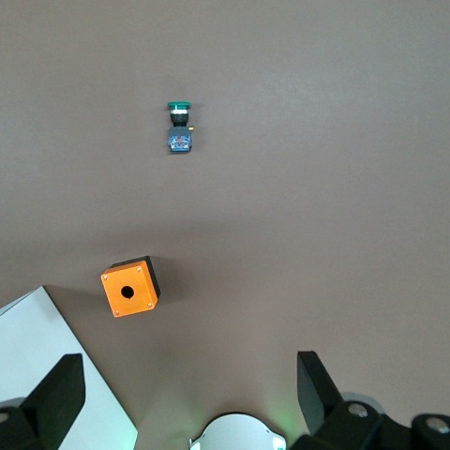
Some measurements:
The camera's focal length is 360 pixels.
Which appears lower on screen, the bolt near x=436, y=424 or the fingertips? The bolt near x=436, y=424
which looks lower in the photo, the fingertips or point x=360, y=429 Point x=360, y=429
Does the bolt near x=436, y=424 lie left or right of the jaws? Right
